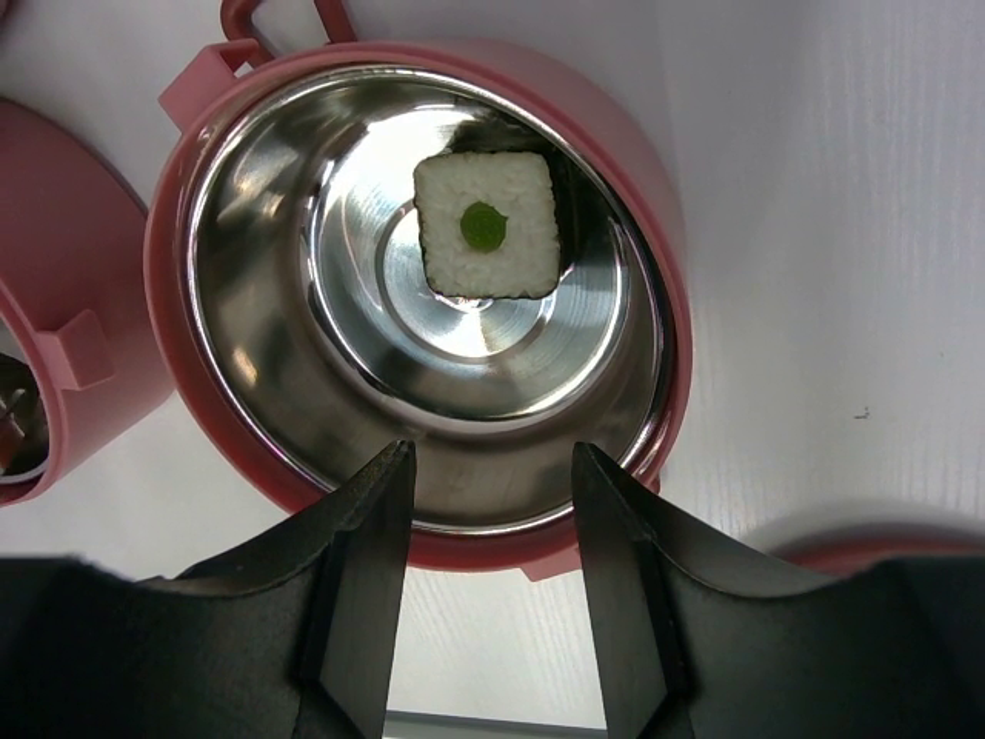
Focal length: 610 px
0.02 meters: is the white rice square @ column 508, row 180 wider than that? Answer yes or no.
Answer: Yes.
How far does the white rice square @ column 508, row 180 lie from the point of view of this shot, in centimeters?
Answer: Looks like 16.1 centimeters.
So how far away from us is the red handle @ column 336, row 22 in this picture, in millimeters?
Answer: Around 174 millimeters.
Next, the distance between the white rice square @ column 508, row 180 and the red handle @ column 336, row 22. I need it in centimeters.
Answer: approx 7.2 centimeters
